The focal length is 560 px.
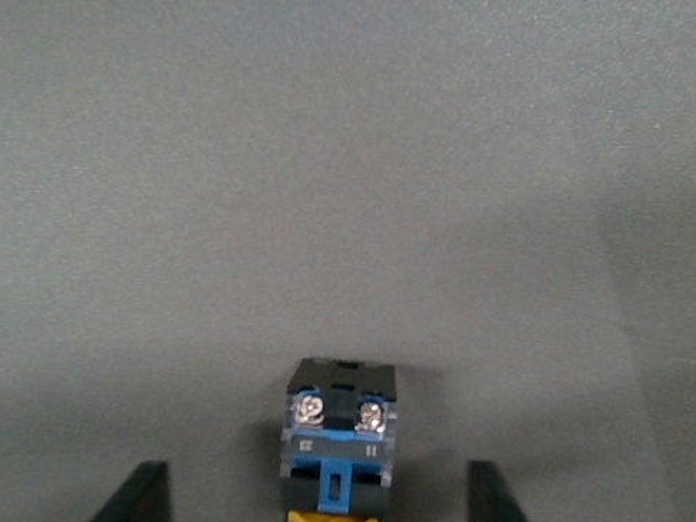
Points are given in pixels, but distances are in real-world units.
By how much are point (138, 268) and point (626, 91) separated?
0.160 metres

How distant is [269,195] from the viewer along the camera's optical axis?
175 mm

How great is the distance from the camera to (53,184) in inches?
6.94

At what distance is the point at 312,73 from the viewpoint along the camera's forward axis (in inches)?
6.74

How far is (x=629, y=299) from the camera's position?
6.81 inches

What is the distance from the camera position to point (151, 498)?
137 mm

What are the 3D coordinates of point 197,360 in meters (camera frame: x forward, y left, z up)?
(0.179, 0.049, -0.033)

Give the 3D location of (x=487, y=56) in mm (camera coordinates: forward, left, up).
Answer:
(169, -42, 61)

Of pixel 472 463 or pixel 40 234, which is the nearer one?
pixel 472 463

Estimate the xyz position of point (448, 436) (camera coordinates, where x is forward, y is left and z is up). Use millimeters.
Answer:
(179, -33, -57)

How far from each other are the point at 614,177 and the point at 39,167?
0.179 m

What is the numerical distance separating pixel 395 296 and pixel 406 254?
14 mm

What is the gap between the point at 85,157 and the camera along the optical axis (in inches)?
6.90

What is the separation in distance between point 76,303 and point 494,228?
0.136 m

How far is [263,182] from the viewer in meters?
0.174

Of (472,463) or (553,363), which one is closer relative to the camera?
(472,463)

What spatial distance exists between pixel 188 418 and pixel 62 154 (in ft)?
0.308

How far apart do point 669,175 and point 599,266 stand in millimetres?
34

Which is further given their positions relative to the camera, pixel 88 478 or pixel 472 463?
pixel 88 478

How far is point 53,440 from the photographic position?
0.600 feet

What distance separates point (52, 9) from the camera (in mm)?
172
